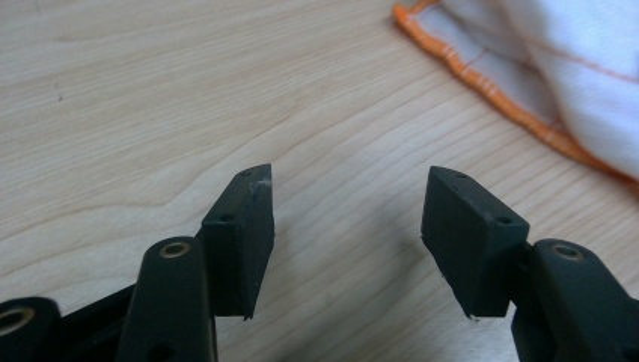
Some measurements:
Which is the far one, the spot at <229, 147> or the spot at <418, 58>?
Answer:
the spot at <418, 58>
Which of these is closer to the viewer: the spot at <371, 297> or the spot at <169, 20>?
Answer:
the spot at <371, 297>
If I'm looking through this camera, how far away is the spot at <287, 156>?
Answer:
12.9 cm
What's the z-distance of the spot at <324, 205> from the camera?
Answer:
11.9 cm
Camera-to-spot at <23, 257> range?
Answer:
10.9 cm
